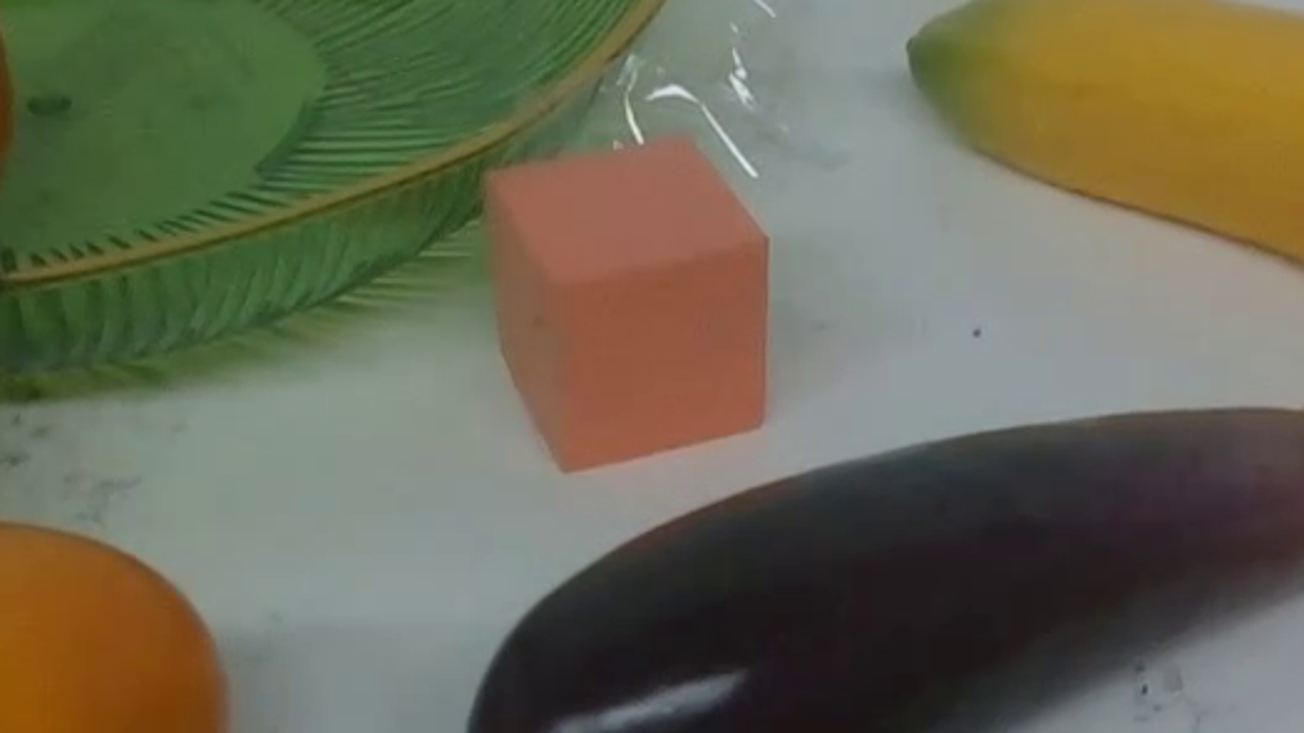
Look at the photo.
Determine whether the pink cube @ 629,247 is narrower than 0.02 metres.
Nope
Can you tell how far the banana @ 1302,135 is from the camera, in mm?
369 millimetres
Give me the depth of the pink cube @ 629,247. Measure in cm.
33.4 centimetres
